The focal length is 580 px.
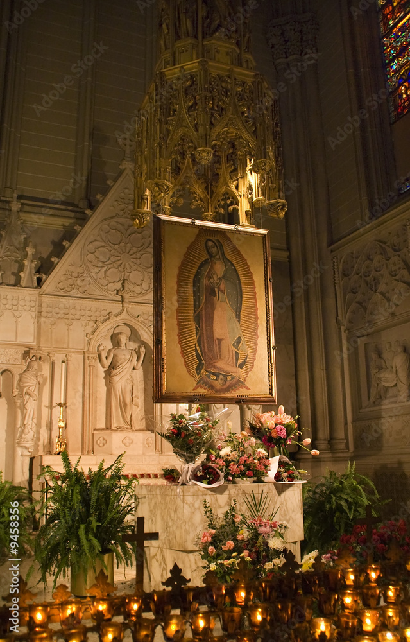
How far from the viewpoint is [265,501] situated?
5.05m

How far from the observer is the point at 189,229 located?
7.27 metres

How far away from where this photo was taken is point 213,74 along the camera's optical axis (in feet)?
22.7

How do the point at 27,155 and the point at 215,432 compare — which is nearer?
the point at 215,432

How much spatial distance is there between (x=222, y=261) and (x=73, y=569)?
3972 mm

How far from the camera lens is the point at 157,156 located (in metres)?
7.04

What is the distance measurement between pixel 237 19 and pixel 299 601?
6.54m

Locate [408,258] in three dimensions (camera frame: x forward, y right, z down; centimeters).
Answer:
(948, 332, -102)

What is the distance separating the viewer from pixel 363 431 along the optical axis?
10414mm

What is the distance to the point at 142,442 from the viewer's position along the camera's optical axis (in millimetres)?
9414

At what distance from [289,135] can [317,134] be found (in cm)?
64

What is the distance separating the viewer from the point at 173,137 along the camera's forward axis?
6867 millimetres

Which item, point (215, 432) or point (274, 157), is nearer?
point (215, 432)

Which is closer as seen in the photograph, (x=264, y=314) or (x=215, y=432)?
(x=215, y=432)

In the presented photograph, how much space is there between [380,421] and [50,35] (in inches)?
394

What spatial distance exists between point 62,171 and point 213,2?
5.33m

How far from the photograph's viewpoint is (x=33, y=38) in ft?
38.7

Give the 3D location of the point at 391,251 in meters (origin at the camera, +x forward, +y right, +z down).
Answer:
(9.88, 3.16, -1.17)

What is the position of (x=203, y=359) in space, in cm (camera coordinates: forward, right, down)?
(689, -2, 46)

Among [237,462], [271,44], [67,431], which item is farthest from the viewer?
[271,44]

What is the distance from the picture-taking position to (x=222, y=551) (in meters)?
4.36

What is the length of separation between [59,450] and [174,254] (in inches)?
142

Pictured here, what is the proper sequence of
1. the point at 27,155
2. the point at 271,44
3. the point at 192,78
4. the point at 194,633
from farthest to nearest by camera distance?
1. the point at 271,44
2. the point at 27,155
3. the point at 192,78
4. the point at 194,633
